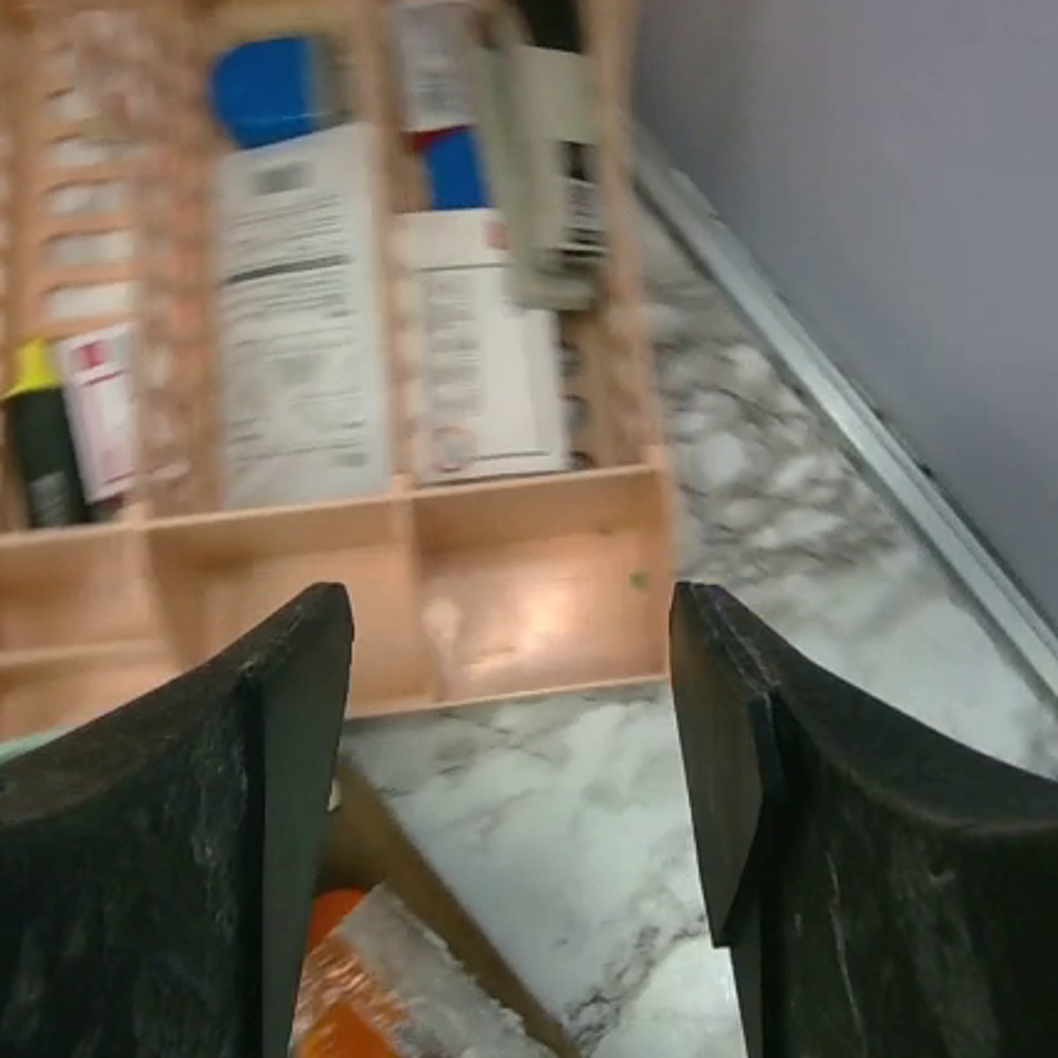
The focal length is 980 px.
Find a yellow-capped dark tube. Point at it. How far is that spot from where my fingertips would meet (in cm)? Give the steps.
Where the fingertips would meet: pixel (510, 602), depth: about 14.9 cm
Yellow-capped dark tube: pixel (43, 429), depth: about 36.8 cm
Forward = object depth - fingertip depth = 36.8 - 14.9 = 21.9 cm
Right of the fingertips: about -18.7 cm
Down from the fingertips: about -3.8 cm
Distance = sqrt(forward^2 + right^2 + down^2) = sqrt(21.9^2 + (-18.7)^2 + (-3.8)^2) = 29.0 cm
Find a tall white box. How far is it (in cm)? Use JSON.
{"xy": [288, 306], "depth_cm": 38.5}
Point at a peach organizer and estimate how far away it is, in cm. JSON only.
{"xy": [501, 603], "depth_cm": 37.4}
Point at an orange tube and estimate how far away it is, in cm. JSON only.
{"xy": [348, 1012], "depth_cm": 25.6}
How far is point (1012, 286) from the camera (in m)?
0.326
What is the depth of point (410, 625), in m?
0.353
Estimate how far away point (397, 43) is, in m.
0.414
